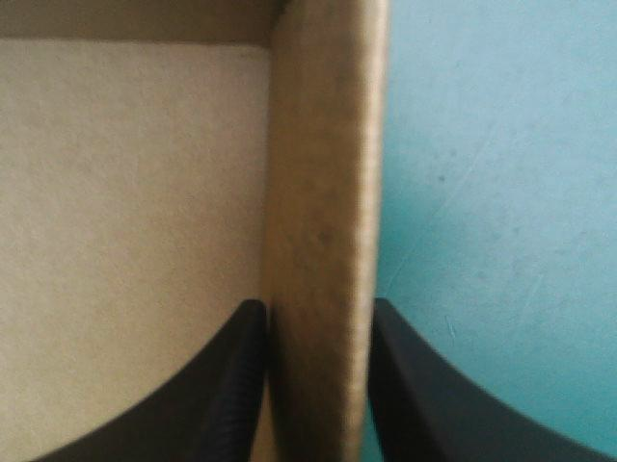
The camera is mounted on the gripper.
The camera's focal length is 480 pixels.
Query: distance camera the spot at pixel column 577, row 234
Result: roughly 6.5 inches
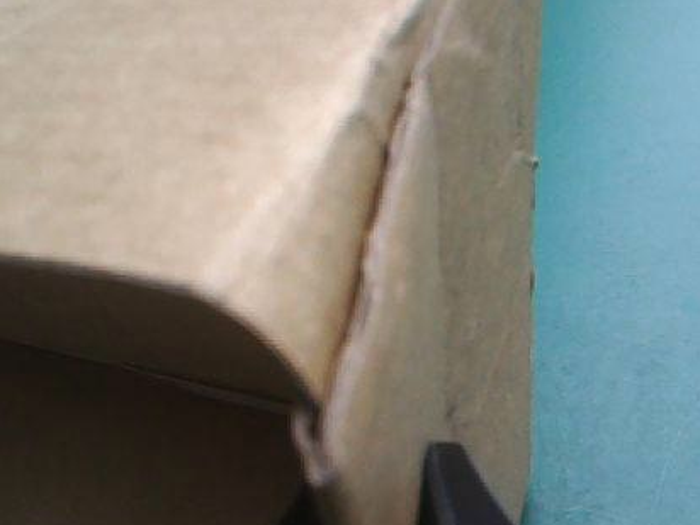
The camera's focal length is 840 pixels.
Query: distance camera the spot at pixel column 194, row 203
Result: roughly 3.0 inches
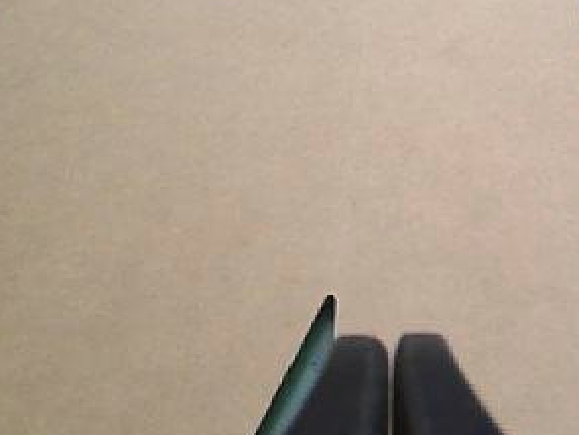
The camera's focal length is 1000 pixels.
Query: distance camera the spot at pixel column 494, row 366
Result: roughly 12.5 inches
